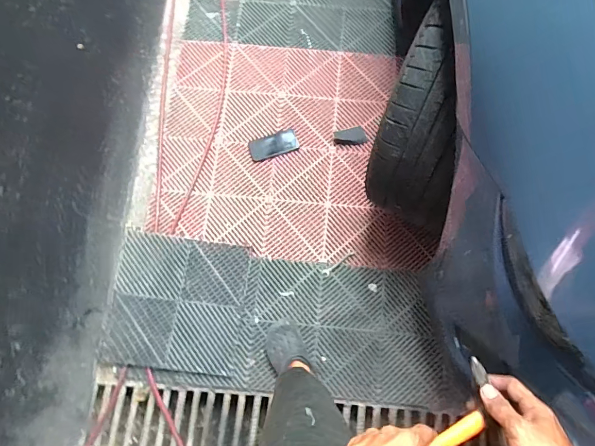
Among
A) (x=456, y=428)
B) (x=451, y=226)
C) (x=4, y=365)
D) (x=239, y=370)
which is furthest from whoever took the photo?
(x=239, y=370)

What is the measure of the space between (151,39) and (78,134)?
0.617 meters

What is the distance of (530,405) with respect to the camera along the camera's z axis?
0.438 m

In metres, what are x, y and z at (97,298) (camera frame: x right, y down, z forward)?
(-0.600, 0.228, 1.239)

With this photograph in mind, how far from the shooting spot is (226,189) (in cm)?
140.4

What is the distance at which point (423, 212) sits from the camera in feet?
3.089

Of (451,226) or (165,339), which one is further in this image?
(165,339)

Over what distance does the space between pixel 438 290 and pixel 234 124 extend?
36.34 inches

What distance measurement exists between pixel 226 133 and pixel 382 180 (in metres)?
0.728

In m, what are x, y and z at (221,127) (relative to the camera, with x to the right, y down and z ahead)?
(-0.275, -0.345, 1.470)

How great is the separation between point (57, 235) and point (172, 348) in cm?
46.4

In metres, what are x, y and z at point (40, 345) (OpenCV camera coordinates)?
(-0.623, 0.298, 1.010)

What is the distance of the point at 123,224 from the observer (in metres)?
1.367

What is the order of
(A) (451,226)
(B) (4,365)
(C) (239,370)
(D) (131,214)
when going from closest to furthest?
1. (A) (451,226)
2. (B) (4,365)
3. (C) (239,370)
4. (D) (131,214)

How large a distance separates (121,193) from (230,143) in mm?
398

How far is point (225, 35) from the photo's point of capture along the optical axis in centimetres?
159.7

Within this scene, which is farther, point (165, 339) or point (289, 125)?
point (289, 125)

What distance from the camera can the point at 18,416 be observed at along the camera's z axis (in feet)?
3.121

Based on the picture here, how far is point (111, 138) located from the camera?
4.272 ft

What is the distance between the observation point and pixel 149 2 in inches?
59.58

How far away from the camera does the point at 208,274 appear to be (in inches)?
51.37

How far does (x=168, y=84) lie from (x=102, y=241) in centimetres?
65.6
